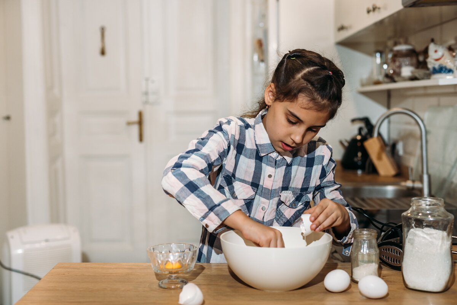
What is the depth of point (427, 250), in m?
0.90
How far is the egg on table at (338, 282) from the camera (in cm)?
90.2
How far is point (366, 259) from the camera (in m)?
0.97
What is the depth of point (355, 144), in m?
2.62
